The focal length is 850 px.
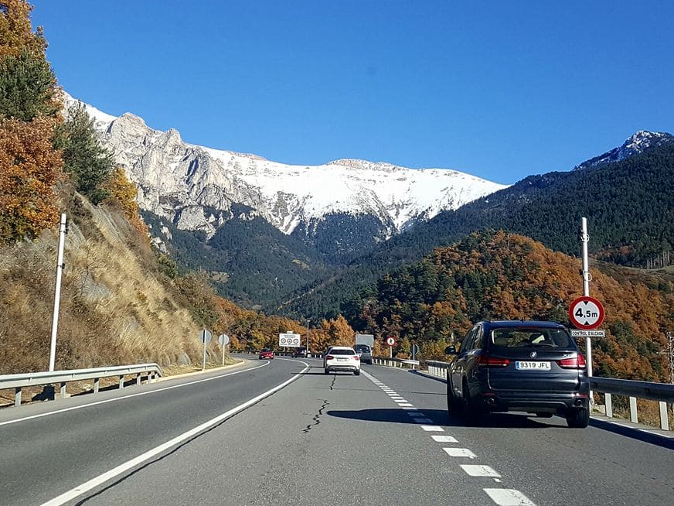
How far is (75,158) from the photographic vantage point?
175 feet

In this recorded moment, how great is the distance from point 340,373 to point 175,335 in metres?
13.2

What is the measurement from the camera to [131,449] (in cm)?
1129

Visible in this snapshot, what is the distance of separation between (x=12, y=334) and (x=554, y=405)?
20.2 metres

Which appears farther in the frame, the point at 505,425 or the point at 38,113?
the point at 38,113

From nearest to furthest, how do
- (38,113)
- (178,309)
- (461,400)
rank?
(461,400) → (38,113) → (178,309)

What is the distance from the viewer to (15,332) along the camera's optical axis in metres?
29.1

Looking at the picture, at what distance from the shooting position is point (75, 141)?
2134 inches

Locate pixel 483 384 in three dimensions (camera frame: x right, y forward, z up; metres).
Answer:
(2.45, 14.67, -2.19)

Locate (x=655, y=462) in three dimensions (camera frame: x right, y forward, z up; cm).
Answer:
(403, 1125, -264)

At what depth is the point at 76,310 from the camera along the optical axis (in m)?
37.9

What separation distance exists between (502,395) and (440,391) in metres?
15.1

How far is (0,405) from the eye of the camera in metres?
21.5

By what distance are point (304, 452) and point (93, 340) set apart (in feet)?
90.1

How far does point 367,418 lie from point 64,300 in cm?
2367

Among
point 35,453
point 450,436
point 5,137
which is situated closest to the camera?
point 35,453

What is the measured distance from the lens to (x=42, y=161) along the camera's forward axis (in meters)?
34.8

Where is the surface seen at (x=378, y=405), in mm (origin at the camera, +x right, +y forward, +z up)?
(990, 21105, -3677)

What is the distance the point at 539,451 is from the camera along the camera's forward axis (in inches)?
477

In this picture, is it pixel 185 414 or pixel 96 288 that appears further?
pixel 96 288

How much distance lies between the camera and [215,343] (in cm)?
6813

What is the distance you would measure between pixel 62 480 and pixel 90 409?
9.63 meters

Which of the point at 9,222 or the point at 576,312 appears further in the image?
the point at 9,222
